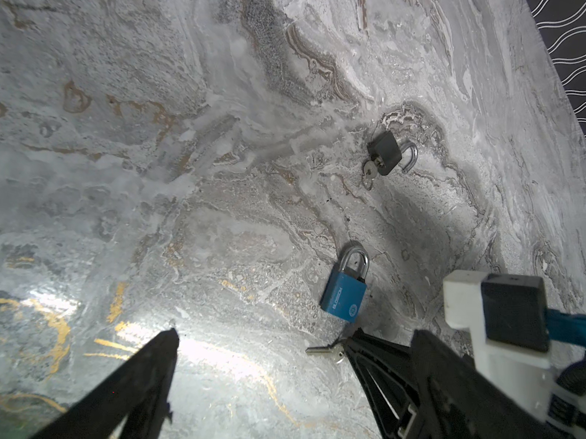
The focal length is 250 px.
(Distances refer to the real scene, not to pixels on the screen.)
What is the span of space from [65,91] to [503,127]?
50.4cm

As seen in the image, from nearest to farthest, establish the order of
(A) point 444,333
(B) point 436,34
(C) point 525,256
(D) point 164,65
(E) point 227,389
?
(D) point 164,65 → (E) point 227,389 → (B) point 436,34 → (A) point 444,333 → (C) point 525,256

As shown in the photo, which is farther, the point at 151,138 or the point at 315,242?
the point at 315,242

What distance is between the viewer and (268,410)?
20.8 centimetres

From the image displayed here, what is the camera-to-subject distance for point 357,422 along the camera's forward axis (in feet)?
0.833

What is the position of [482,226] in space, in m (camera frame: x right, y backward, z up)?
(0.266, -0.343, -0.009)

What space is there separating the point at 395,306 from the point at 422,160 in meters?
0.157

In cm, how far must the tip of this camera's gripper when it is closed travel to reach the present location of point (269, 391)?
14.0

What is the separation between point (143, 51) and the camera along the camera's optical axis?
0.152m

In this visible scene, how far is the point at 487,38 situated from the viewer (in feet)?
1.080

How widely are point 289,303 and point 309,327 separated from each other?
3.0cm

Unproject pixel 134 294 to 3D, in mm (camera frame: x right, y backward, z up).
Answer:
(-101, -160, -44)

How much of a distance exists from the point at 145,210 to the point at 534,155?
57.5cm

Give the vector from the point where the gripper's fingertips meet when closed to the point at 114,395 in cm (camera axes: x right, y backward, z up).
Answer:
(-4.8, 2.8, 0.2)

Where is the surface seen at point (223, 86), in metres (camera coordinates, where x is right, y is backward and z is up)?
(-0.051, -0.176, 0.091)

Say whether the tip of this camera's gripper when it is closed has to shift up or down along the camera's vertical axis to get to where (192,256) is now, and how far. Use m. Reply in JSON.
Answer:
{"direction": "up", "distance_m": 0.022}

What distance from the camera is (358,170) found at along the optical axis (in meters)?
0.237

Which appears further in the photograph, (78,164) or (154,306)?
(154,306)

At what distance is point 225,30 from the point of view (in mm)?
173

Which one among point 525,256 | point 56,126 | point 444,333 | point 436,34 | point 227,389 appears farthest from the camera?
point 525,256

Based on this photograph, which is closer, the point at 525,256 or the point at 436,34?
the point at 436,34

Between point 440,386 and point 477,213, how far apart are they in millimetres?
335

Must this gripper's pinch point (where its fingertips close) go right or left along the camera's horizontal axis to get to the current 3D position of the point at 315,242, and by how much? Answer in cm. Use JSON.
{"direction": "right", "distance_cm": 2.0}

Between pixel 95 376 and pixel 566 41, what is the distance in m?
0.786

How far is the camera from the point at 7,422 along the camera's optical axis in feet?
0.454

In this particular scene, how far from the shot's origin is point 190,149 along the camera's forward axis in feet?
0.553

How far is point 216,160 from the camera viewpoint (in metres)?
0.177
